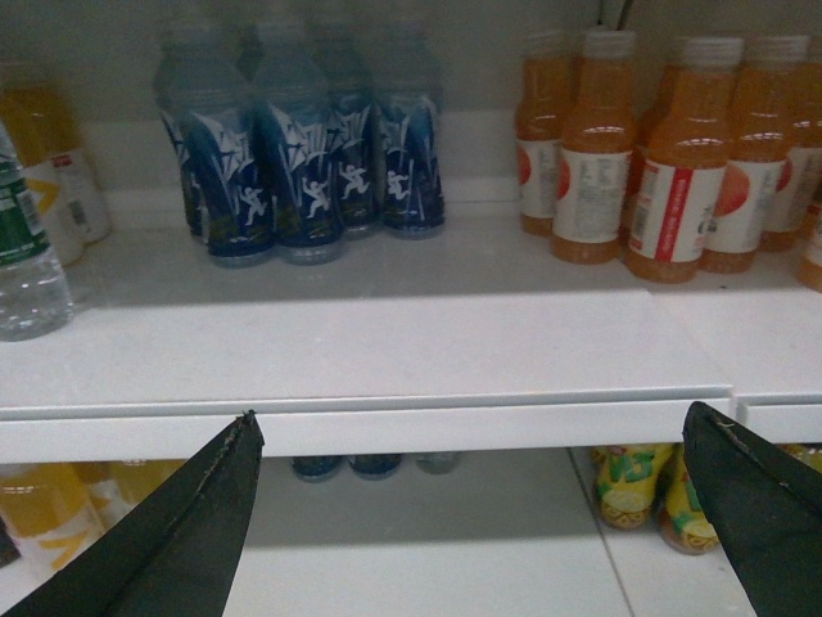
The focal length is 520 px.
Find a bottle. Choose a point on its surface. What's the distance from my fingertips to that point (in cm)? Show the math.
Where the fingertips would meet: pixel (467, 439), depth: about 10.0 cm
Bottle: pixel (600, 127), depth: about 43.1 cm
Forward = object depth - fingertip depth = 43.1 - 10.0 = 33.1 cm
Right of the fingertips: about 14.1 cm
Down from the fingertips: about -18.7 cm
Distance = sqrt(forward^2 + right^2 + down^2) = sqrt(33.1^2 + 14.1^2 + (-18.7)^2) = 40.5 cm
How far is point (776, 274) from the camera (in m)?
0.474
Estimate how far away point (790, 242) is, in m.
0.510
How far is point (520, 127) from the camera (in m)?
0.501
